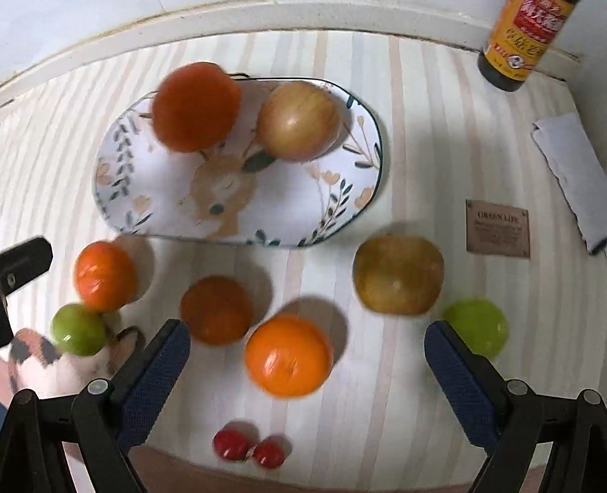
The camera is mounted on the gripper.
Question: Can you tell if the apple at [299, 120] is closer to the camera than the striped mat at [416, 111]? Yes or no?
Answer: yes

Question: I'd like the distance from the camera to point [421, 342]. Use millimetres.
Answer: 228 mm

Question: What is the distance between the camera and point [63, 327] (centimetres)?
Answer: 20.9 cm

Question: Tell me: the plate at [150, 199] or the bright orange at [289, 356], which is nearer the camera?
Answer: the bright orange

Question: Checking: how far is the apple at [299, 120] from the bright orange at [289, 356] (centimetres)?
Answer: 15.9 cm

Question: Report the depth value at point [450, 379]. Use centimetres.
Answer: 8.3 cm

